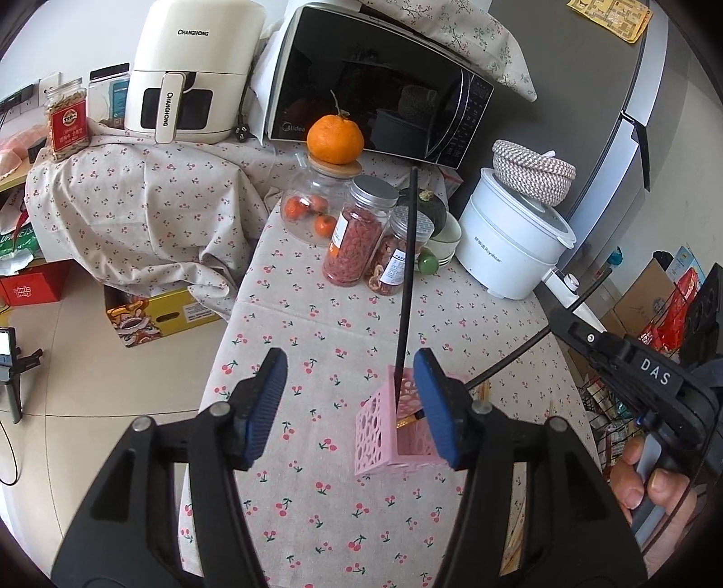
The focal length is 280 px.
So how far is the spot at 286,487 from the spot at 415,329? Give it in cm.
=> 26.1 centimetres
Depth reading at the spot at 552,187? Give it in cm.
=> 36.4 centimetres
Less than 11 centimetres between the lens and the spot at 286,487? Yes or no?
=> No
Range to the spot at 162,277? Give it in cm.
=> 47.7 centimetres
